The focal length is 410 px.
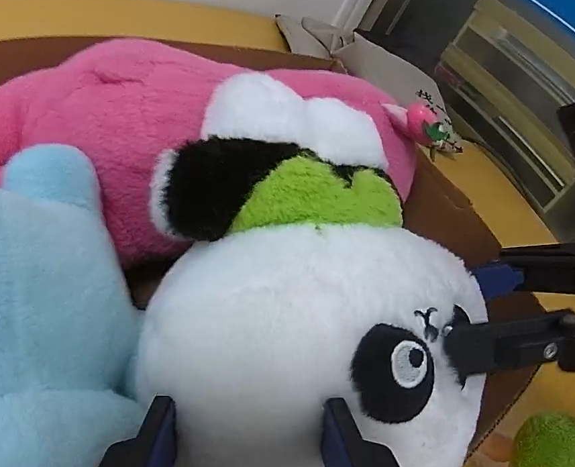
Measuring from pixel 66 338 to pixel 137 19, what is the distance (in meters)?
0.583

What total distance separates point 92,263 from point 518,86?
87.6 centimetres

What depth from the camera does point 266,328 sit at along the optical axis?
10.9 centimetres

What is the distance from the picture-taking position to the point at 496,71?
2.492ft

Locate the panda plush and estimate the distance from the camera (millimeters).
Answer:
(278, 345), 108 millimeters

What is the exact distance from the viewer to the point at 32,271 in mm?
104

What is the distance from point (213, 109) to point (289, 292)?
9.3cm

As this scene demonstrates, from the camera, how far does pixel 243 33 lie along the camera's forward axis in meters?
0.642

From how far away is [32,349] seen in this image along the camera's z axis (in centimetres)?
9.3

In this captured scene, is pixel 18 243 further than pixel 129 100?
No

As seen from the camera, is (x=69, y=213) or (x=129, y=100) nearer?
(x=69, y=213)

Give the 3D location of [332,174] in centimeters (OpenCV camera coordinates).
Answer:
(1.8, -2.3, 16.0)

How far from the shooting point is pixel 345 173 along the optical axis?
0.169m

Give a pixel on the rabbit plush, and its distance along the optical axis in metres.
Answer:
[110,123], 0.170 metres

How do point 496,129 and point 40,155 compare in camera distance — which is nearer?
point 40,155

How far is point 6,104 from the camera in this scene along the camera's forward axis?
0.187 meters

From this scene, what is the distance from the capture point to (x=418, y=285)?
0.440 feet

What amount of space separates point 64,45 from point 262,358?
0.262 m

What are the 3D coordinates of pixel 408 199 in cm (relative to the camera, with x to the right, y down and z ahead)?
(10.9, -3.3, 36.2)
